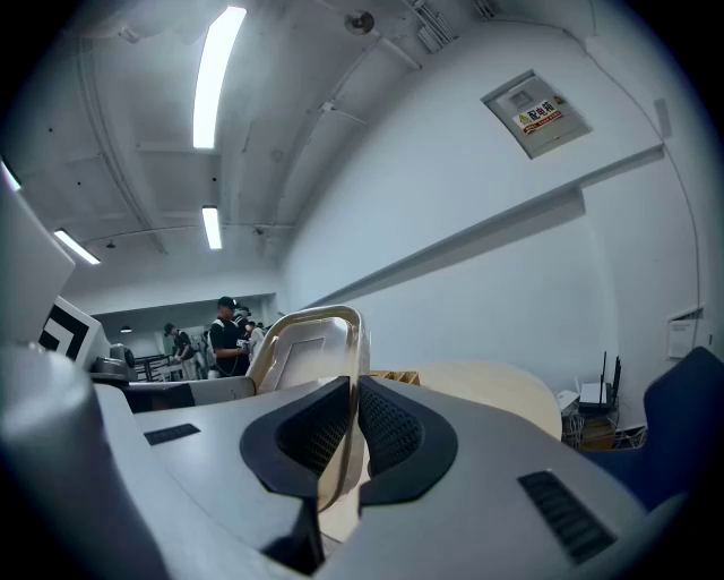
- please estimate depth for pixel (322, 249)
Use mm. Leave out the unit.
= 2179
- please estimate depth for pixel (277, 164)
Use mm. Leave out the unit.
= 1841
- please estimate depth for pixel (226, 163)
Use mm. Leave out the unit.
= 1487
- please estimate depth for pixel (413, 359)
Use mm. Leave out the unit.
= 1454
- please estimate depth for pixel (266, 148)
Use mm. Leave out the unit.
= 1564
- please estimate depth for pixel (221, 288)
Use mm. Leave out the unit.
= 3054
